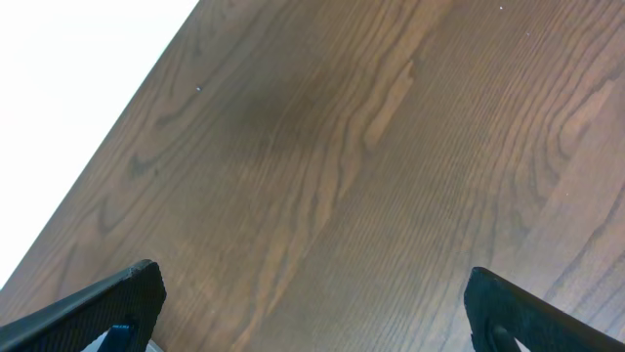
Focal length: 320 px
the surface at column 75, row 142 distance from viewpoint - 17.1 in
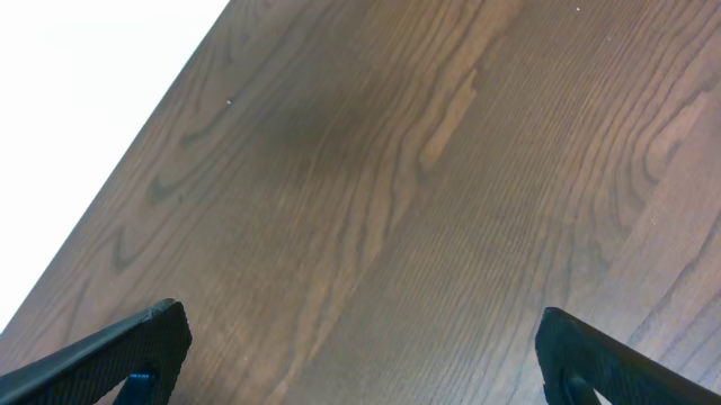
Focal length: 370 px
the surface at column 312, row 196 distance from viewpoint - 15.7 in
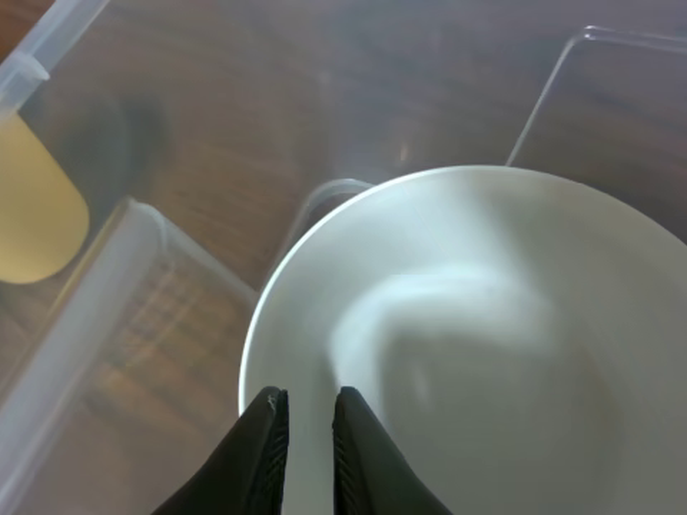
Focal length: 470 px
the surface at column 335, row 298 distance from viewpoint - 5.8 in
